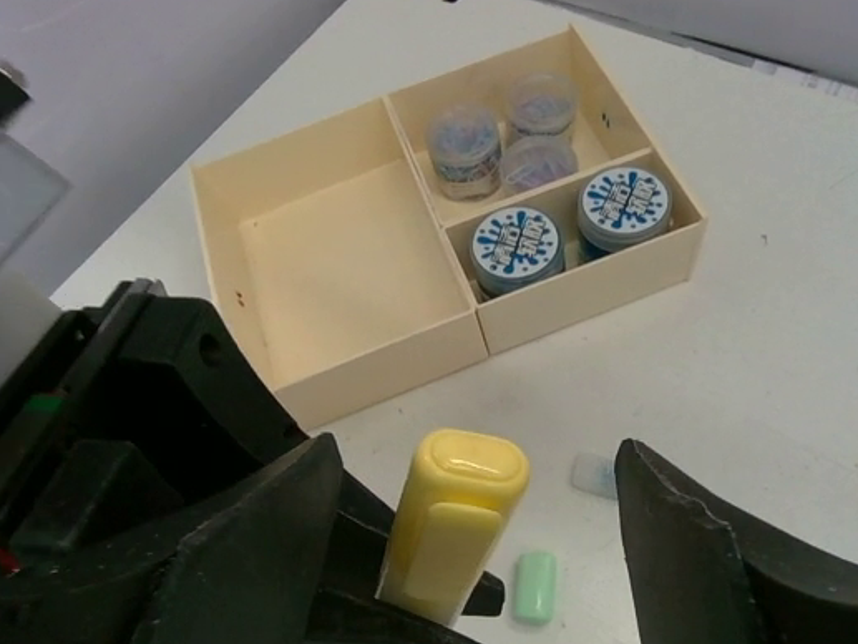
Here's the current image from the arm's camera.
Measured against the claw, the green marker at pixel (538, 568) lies right.
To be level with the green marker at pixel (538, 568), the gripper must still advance 0.084 m.
